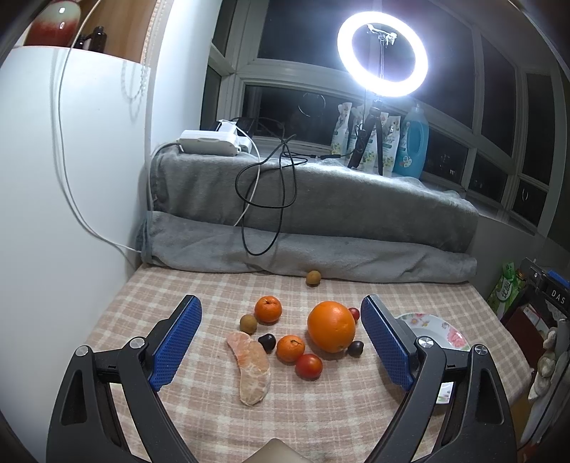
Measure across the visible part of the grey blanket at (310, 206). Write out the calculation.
Actual span ≈ 20.8 cm
Edge pixels: (306, 272), (314, 164)
Span in pixels = √((314 - 306)² + (272 - 164)²) = 108 px
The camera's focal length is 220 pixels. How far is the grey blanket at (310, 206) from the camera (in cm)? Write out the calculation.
Depth = focal length · actual span / span in pixels = 220 · 20.8 / 108 = 42.4 cm
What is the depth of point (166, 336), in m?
0.074
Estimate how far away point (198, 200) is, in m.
0.409
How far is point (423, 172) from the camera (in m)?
1.140
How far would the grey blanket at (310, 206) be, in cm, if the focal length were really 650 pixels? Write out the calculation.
Depth = focal length · actual span / span in pixels = 650 · 20.8 / 108 = 125.2 cm
